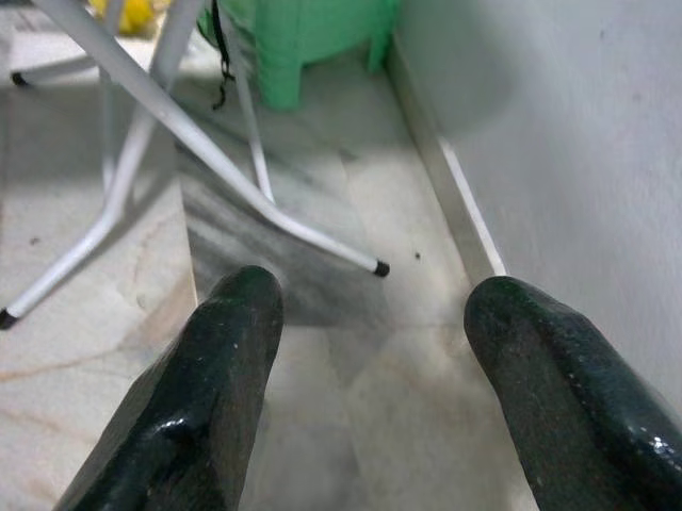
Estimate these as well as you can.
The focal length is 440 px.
In the comparison between the surface at (48, 432) and the surface at (405, 126), the closer to the camera is the surface at (48, 432).
When the surface at (360, 88) and the surface at (351, 20) are compared by distance to the camera, the closer is the surface at (351, 20).
The distance from the camera to the surface at (69, 126) is 803 mm.
Along the camera's viewing axis, the surface at (312, 209) is 815 mm out.
